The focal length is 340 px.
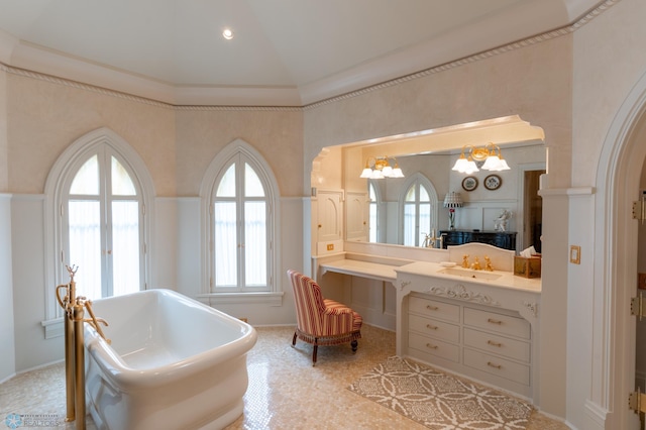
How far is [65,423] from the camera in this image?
250 centimetres

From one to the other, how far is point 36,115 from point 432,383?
14.9 feet

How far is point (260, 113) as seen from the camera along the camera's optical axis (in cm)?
437

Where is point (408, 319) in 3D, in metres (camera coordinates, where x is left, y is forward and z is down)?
(-0.89, 3.52, 1.09)

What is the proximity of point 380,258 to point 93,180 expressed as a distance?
3.49 m

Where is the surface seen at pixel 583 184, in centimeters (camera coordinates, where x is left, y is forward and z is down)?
(-181, 234, -21)

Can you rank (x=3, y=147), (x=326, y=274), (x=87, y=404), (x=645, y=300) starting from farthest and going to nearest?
(x=326, y=274) > (x=3, y=147) > (x=87, y=404) > (x=645, y=300)

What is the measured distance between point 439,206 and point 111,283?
387 cm

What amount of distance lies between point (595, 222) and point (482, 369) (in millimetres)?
1588

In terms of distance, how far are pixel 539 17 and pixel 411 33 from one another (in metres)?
0.99

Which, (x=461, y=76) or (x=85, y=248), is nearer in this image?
(x=461, y=76)

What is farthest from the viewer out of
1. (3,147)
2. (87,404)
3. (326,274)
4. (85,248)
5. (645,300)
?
(326,274)

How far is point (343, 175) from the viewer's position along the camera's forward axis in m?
4.68

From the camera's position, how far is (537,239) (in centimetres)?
311

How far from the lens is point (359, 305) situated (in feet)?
15.3

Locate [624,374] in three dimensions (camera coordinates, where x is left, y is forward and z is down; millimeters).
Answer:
(-1964, 2201, 1043)

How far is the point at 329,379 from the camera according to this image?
3129mm

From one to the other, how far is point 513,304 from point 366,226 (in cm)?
214

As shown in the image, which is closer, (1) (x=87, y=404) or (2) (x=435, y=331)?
(1) (x=87, y=404)

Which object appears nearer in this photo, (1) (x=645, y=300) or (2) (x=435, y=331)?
(1) (x=645, y=300)

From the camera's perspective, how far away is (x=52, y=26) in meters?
3.17

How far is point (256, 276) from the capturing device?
14.7 feet

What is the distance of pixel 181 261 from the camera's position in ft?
14.5
